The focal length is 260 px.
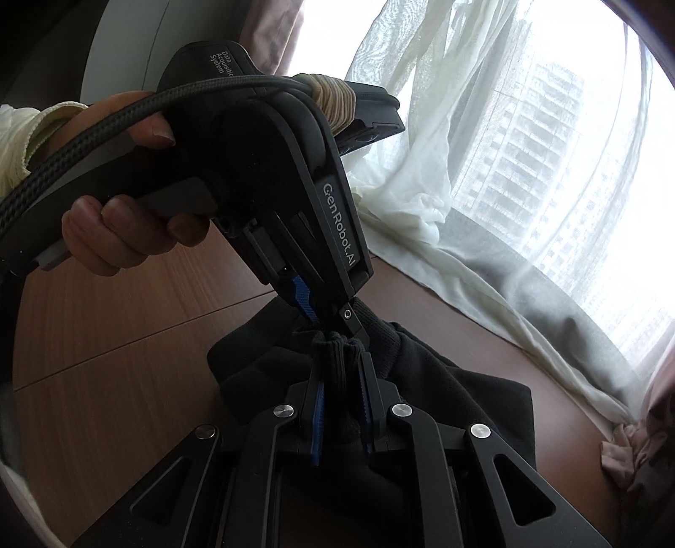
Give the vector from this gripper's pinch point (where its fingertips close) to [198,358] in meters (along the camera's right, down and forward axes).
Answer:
(-0.132, 0.028, 0.078)

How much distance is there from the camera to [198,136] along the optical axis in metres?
0.062

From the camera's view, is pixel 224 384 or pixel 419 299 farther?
pixel 419 299

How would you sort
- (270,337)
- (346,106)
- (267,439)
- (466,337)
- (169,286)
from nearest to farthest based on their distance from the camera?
(267,439) → (346,106) → (270,337) → (169,286) → (466,337)

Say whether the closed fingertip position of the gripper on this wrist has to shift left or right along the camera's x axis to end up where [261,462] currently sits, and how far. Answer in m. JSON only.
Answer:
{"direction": "left", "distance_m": 0.021}

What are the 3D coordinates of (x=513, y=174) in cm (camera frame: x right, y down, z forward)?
(30.2, -20.0, 34.8)

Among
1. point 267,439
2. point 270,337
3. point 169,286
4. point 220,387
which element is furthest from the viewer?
point 169,286

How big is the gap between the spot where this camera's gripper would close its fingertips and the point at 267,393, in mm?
76

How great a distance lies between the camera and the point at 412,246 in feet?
1.594

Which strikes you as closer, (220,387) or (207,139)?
(207,139)

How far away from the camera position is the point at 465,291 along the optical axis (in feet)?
1.404

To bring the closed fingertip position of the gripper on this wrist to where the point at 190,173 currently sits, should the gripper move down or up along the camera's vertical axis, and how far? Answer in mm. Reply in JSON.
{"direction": "up", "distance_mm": 78}

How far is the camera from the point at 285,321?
0.213 metres

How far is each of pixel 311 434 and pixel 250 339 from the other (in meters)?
0.142

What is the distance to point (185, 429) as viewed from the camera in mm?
154

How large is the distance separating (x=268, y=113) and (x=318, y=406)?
0.299ft

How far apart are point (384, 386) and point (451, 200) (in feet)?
1.595

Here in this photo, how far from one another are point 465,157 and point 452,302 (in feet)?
0.892

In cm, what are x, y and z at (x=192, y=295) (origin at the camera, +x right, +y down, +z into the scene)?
(-16.8, 0.8, 25.9)

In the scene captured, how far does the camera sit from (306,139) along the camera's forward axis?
2.55 inches

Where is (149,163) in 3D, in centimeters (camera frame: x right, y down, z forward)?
(-6.9, -4.5, 6.6)

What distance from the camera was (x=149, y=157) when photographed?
0.065 metres

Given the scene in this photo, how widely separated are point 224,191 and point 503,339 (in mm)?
448

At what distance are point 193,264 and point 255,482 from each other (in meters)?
0.313

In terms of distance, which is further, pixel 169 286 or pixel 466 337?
pixel 466 337

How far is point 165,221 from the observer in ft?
0.266

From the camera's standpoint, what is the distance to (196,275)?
28.4 centimetres
